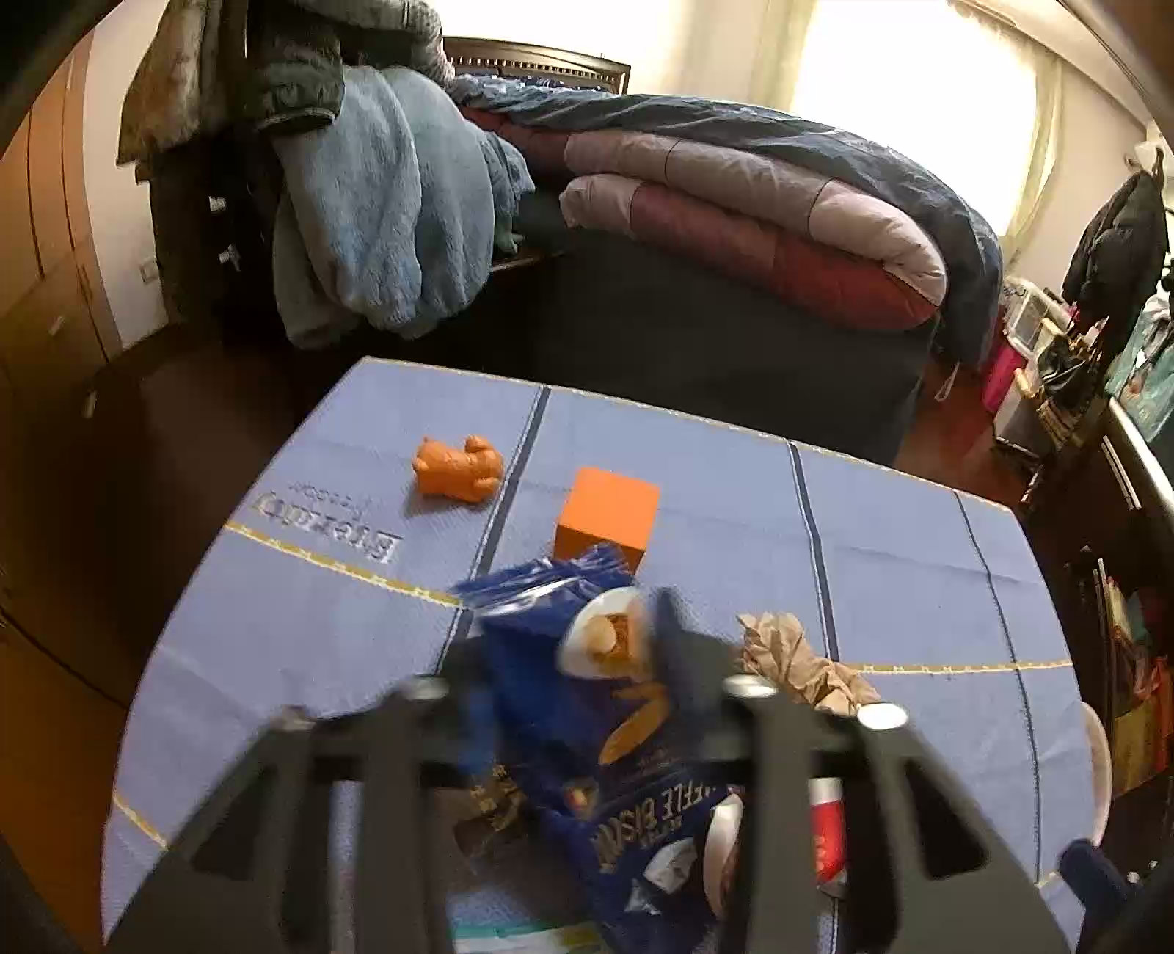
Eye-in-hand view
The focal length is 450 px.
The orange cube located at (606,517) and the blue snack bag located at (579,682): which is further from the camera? the orange cube
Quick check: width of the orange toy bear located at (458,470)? about 27 millimeters
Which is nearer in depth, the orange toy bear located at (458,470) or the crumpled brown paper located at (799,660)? the crumpled brown paper
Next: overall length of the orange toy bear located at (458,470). about 44 millimeters
